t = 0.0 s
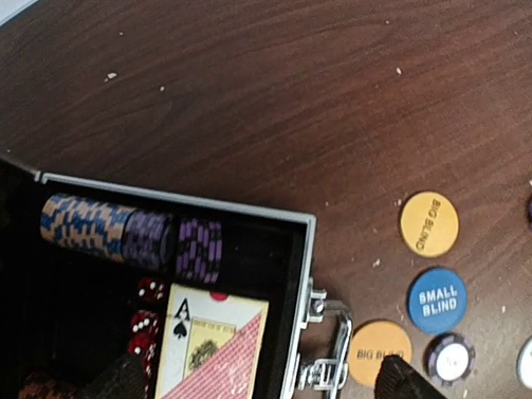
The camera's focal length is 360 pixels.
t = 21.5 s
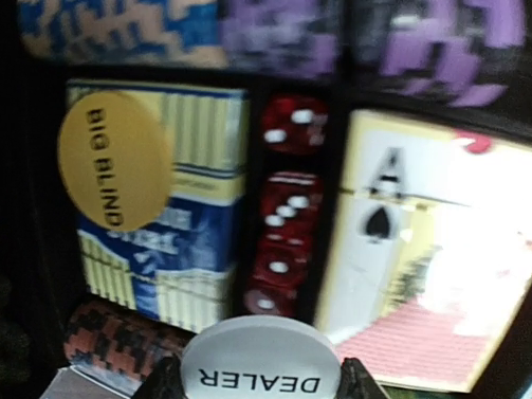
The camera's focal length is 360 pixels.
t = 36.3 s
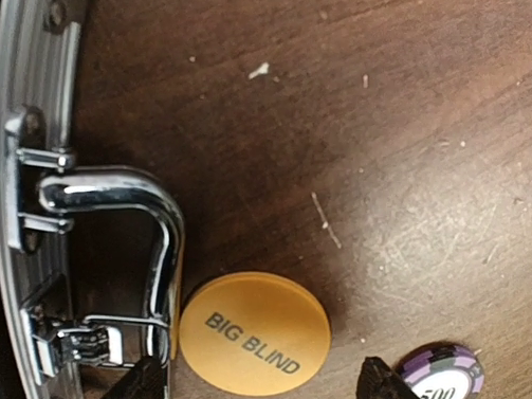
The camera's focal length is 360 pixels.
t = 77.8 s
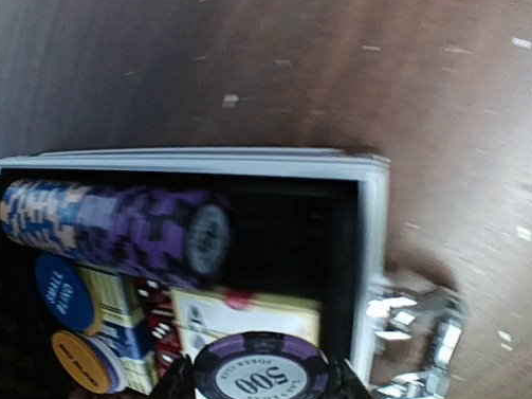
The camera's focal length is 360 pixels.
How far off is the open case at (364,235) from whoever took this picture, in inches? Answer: 4.1
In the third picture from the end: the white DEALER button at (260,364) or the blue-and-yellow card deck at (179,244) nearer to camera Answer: white DEALER button
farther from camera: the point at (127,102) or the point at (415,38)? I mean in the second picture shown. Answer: point at (127,102)
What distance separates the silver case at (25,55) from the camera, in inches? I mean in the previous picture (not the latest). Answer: 2.4
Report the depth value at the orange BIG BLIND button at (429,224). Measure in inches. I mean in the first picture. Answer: 9.7
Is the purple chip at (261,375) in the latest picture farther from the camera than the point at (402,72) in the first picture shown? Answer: nope
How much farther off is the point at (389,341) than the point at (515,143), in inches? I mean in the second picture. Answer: 1.2
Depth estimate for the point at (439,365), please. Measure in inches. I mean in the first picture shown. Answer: 8.7
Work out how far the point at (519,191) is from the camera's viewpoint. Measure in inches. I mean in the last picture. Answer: 4.4
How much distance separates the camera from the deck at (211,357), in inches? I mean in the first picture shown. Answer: 8.3
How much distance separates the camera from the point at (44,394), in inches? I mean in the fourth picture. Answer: 8.1
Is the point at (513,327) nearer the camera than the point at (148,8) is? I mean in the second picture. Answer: nope
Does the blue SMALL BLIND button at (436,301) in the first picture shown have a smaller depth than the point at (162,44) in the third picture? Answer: nope
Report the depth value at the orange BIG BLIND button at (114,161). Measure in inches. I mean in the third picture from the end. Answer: 4.2
